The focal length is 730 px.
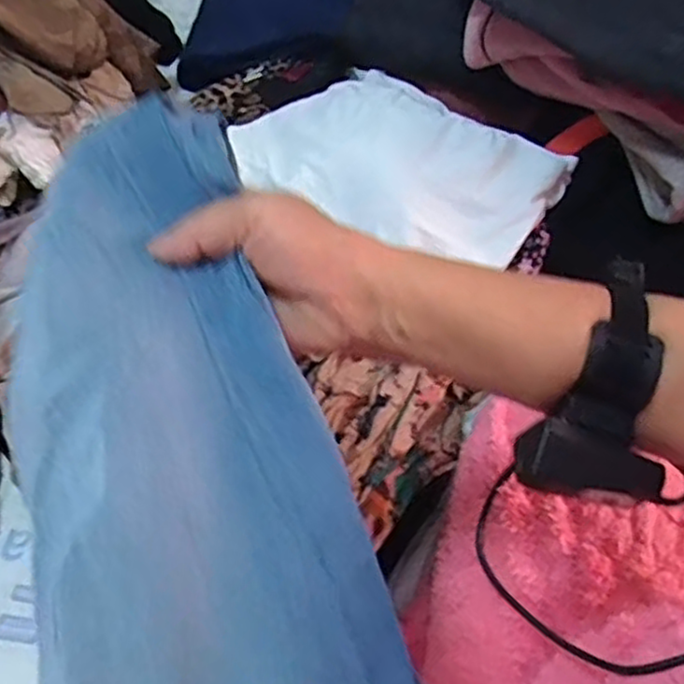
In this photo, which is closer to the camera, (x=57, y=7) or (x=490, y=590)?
(x=490, y=590)

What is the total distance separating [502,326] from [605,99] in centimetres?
41.6

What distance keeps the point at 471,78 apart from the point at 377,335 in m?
0.52

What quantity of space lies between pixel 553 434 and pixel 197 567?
16.6 cm

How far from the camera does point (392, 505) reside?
57.3cm

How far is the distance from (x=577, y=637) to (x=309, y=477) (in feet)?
0.92

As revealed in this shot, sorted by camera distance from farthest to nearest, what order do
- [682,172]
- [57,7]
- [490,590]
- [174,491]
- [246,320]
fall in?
[57,7] → [682,172] → [490,590] → [246,320] → [174,491]

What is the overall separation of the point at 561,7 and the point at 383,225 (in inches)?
9.54

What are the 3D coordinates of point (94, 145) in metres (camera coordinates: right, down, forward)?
(-0.122, -0.098, 0.371)

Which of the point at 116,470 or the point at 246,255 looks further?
the point at 246,255

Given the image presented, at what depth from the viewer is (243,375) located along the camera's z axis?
1.085 ft

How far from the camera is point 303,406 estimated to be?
32.2cm

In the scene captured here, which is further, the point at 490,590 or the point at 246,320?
the point at 490,590

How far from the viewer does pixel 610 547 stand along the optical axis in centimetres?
49.5

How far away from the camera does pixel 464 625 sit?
52.9cm

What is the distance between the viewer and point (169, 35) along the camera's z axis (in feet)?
3.48

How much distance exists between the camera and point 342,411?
603 millimetres

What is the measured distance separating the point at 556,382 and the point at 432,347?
0.207 ft

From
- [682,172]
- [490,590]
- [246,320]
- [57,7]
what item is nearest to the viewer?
[246,320]

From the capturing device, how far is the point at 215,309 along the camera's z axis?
34.5cm

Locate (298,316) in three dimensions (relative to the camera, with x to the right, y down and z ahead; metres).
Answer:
(-0.020, -0.013, 0.351)

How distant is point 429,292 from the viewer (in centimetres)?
34.1

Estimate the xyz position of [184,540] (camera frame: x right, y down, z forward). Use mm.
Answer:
(-59, 75, 293)
